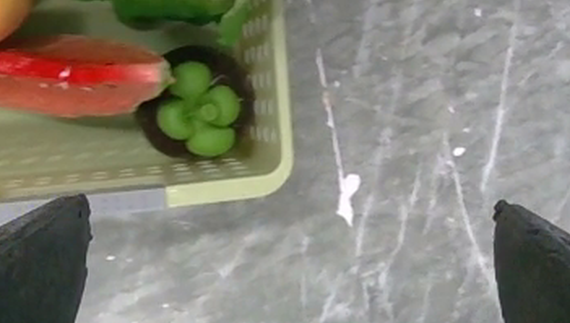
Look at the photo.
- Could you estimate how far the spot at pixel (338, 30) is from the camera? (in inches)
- Roughly 17.5 inches.
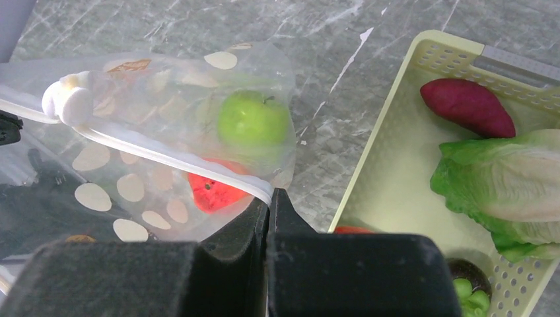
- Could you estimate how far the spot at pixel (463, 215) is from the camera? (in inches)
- Roughly 14.2 inches.
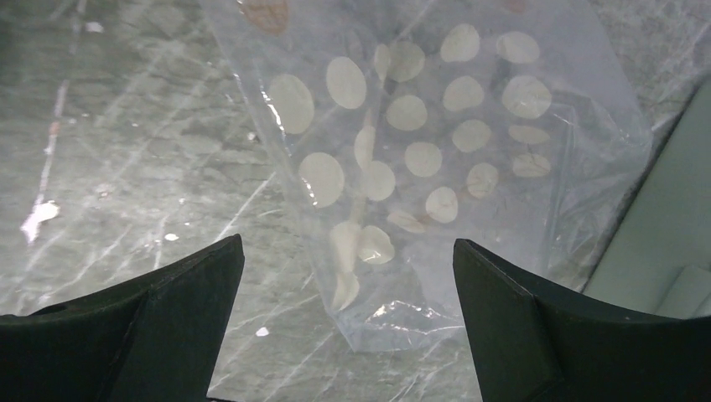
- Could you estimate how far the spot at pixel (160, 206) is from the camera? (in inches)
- Roughly 10.1 inches.
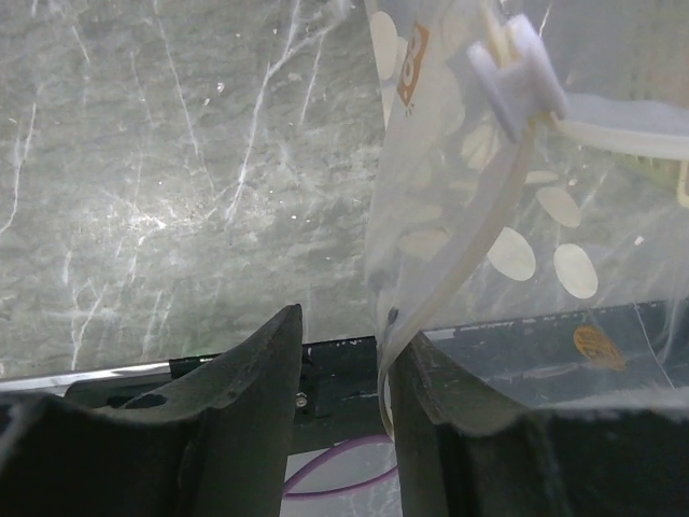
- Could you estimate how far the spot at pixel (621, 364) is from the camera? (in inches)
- Roughly 19.4 inches.
